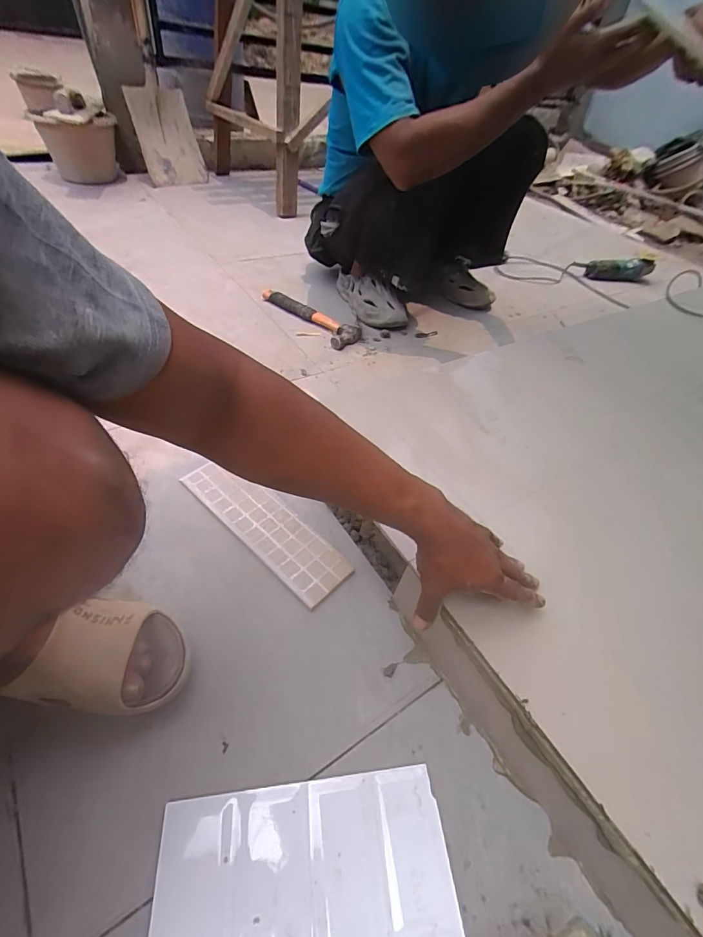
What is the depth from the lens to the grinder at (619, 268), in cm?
145.0
